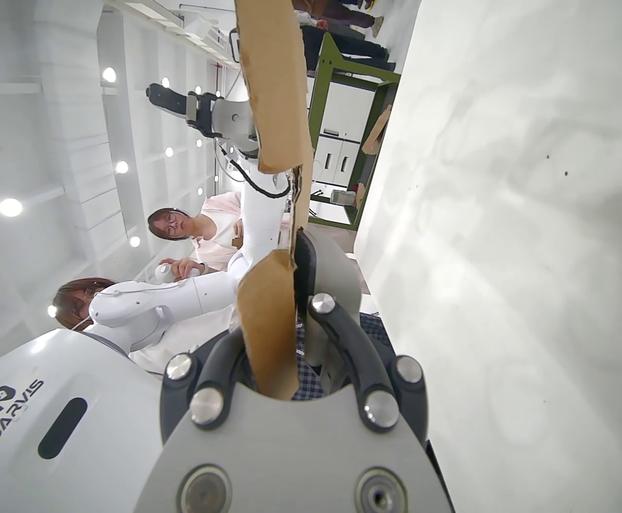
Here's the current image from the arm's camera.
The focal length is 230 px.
In this image, the depth of the spot at pixel <318, 77> is roughly 33.3 in.
The vector from the spot at pixel <318, 77> to the spot at pixel <433, 49> has a length of 23.0 in.
In this image, the depth of the spot at pixel <348, 111> is roughly 56.6 in.
The distance between the camera and the spot at pixel <433, 49> comes out to 14.5 in.
Of the spot at pixel <505, 196> and the spot at pixel <95, 331>, the one with the larger depth is the spot at pixel <95, 331>.
The camera depth at the spot at pixel <269, 347> is 3.3 in.
From the look of it, the spot at pixel <533, 170> is 7.4 in from the camera.
The estimated distance from the spot at pixel <269, 347> to the spot at pixel <348, 111> is 64.9 in.
